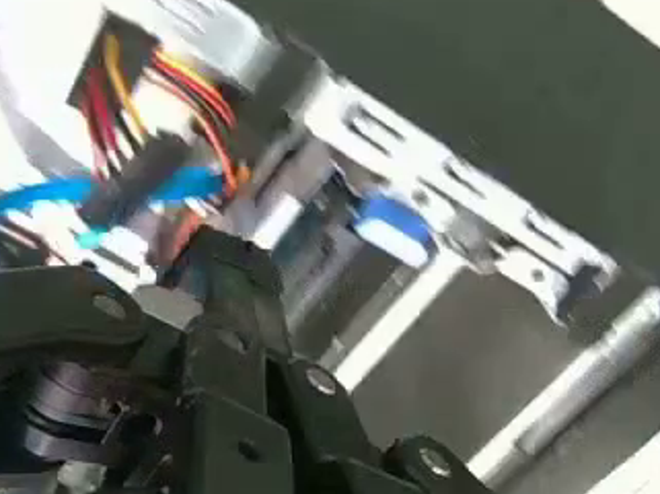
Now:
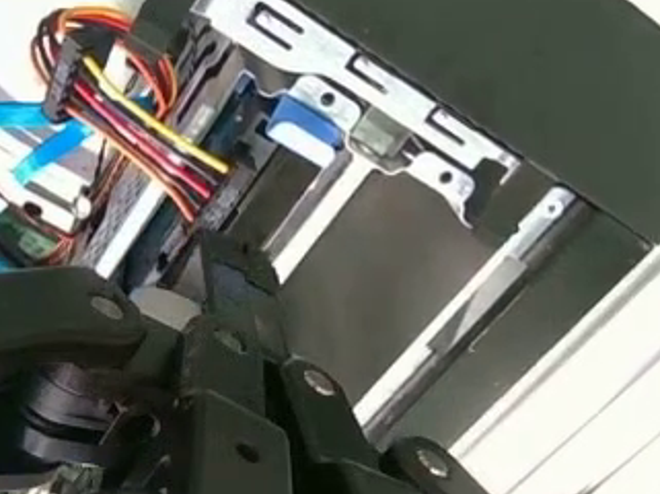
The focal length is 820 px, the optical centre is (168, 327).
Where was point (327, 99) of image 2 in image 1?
[421, 199]
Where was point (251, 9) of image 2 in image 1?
[348, 111]
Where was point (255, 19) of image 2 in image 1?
[352, 121]
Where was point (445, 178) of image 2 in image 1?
[537, 275]
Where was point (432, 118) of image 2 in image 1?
[529, 220]
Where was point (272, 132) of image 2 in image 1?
[361, 229]
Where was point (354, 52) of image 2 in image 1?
[451, 154]
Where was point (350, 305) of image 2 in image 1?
[414, 376]
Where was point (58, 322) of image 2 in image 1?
on the gripper
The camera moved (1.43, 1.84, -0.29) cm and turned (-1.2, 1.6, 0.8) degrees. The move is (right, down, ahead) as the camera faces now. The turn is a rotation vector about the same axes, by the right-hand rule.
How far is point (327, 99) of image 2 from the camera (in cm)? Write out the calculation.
Match in image 1: (421, 199)
Lens distortion: small
Without the rotation = (421, 199) rotated by (1.2, -1.6, -0.8) degrees = (395, 179)
Shift in y = 179 - 99 = 80 px
Pixels from centre = 179 - 327 = -148 px
Depth = (focal length * move down - pixels from centre * move ahead) / shift = (820 * 1.84 - (-148) * (-0.29)) / 80 = (1508.8 - 42.92) / 80 = 1465.88 / 80 = 18.3 cm
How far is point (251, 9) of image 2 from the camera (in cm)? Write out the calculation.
Match in image 1: (348, 111)
Lens distortion: small
Without the rotation = (348, 111) rotated by (1.2, -1.6, -0.8) degrees = (322, 91)
Shift in y = 91 - 9 = 82 px
Pixels from centre = 91 - 327 = -236 px
Depth = (focal length * move down - pixels from centre * move ahead) / shift = (820 * 1.84 - (-236) * (-0.29)) / 82 = (1508.8 - 68.44) / 82 = 1440.36 / 82 = 17.6 cm
